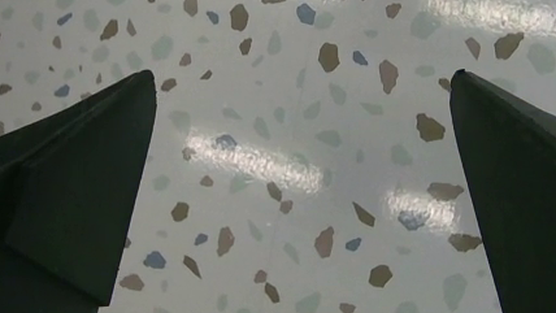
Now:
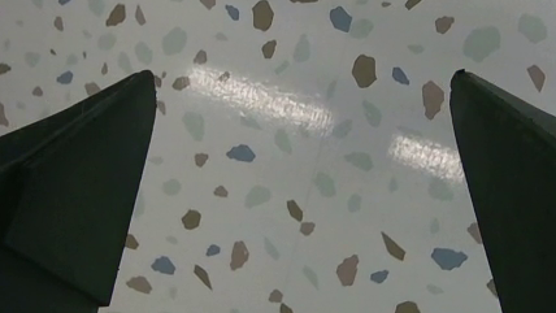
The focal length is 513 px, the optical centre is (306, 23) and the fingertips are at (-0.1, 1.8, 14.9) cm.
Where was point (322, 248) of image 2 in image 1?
[301, 224]
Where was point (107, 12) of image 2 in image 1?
[101, 28]
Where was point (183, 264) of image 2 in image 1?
[173, 256]
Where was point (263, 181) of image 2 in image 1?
[244, 166]
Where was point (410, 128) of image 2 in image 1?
[371, 103]
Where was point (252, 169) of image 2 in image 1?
[234, 157]
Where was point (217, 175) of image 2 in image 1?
[203, 166]
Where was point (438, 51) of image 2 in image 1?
[390, 33]
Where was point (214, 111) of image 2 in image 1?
[199, 106]
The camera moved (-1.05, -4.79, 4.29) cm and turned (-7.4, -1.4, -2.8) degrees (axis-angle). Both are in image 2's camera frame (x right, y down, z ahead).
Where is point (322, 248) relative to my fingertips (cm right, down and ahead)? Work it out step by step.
Match in image 1: (301, 224)
Lens distortion: small
Corrected for the turn = (301, 224) rotated by (7.4, 1.4, 2.8) degrees = (306, 151)
Shift in y = 151 - 248 = -97 px
Pixels from centre = 151 - 23 = 128 px
Depth = (focal length · move down - pixels from centre · move ahead) / shift = (513 · (-4.79) - 128 · 4.29) / (-97) = (-2457.27 - 549.12) / (-97) = -3006.39 / (-97) = 31.0 cm
Right of the camera = (x - centre x) · depth / focal length = (322 - 306) · 31.0 / 513 = 1.0 cm
Down from the camera = (y - centre y) · depth / focal length = (248 - 23) · 31.0 / 513 = 13.6 cm
From the fingertips = (right, down, depth) - fingertips = (1.0, 13.6, 31.0) - (-0.1, 1.8, 14.9) = (1.1, 11.8, 16.1) cm
Between the fingers? no
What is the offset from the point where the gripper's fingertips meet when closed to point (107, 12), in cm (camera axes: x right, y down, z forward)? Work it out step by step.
Match in image 1: (101, 28)
Lens distortion: small
Corrected for the turn = (101, 28) rotated by (7.4, 1.4, 2.8) degrees = (115, -48)
Shift in y = -48 - 12 = -60 px
Pixels from centre = -48 - 23 = -71 px
Depth = (focal length · move down - pixels from centre · move ahead) / shift = (513 · (-4.79) - (-71) · 4.29) / (-60) = (-2457.27 - (-304.59)) / (-60) = -2152.68 / (-60) = 35.9 cm
Right of the camera = (x - centre x) · depth / focal length = (107 - 306) · 35.9 / 513 = -13.9 cm
Down from the camera = (y - centre y) · depth / focal length = (12 - 23) · 35.9 / 513 = -0.8 cm
From the fingertips = (right, down, depth) - fingertips = (-13.9, -0.8, 35.9) - (-0.1, 1.8, 14.9) = (-13.8, -2.6, 21.0) cm
Between the fingers? no
